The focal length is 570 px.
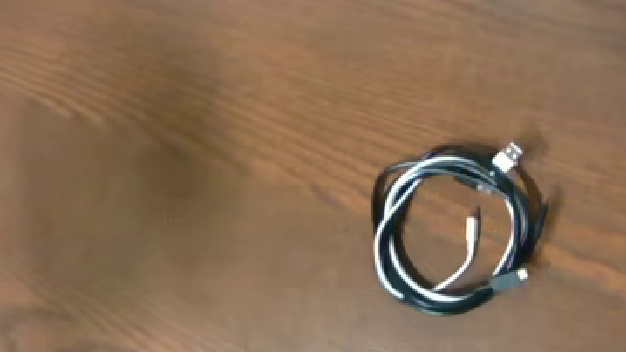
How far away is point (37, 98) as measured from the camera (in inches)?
26.70

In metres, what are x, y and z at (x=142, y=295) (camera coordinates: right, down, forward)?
(-0.155, 0.111, 0.535)

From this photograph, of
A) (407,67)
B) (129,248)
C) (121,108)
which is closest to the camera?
(407,67)

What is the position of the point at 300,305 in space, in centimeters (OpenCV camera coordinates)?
(-0.9, 10.8, 47.0)

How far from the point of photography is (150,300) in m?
0.530

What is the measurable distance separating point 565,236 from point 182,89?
39.8 centimetres

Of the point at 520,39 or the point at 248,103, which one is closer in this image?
the point at 520,39

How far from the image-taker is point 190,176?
0.558 meters

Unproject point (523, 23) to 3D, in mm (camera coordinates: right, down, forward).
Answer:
(182, -131, 476)

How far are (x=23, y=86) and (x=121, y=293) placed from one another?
0.300 meters

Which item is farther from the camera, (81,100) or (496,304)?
(81,100)

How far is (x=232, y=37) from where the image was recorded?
598 millimetres

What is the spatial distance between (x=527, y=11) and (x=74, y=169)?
0.475 metres

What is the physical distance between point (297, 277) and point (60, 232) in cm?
27.0

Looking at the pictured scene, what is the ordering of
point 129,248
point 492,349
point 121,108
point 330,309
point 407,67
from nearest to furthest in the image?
point 492,349 < point 330,309 < point 407,67 < point 129,248 < point 121,108

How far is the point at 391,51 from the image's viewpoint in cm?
51.9

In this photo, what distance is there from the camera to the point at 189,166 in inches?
22.17

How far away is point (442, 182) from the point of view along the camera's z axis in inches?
18.01

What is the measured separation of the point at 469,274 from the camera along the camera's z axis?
423 mm

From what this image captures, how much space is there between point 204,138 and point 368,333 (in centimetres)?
25.2

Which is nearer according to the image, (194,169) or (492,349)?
(492,349)

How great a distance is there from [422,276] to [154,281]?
0.824 ft

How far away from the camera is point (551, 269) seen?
1.315ft
